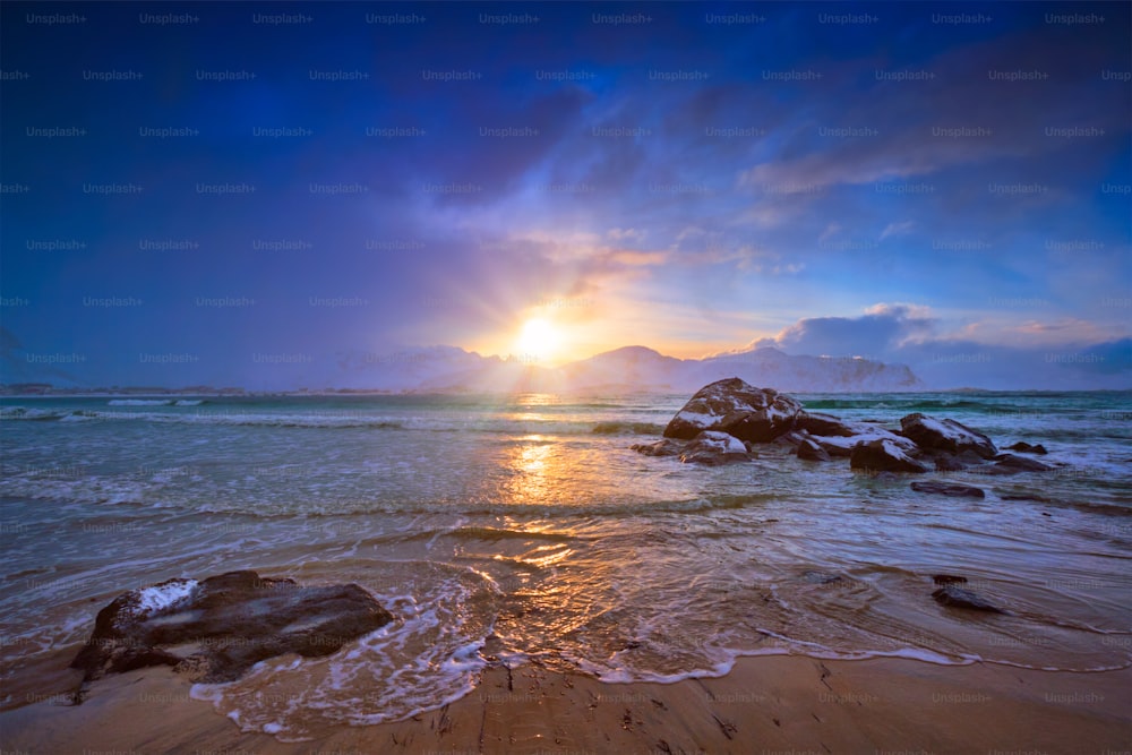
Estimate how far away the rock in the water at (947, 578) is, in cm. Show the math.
Endpoints: (931, 579), (967, 579)
Actual size: about 36.2 cm
Size in the image = 967 - 931 = 36 px
Focal length: about 460 px
Depth = focal length * actual size / size in the image = 460 * 36.2 / 36 = 462.6 cm
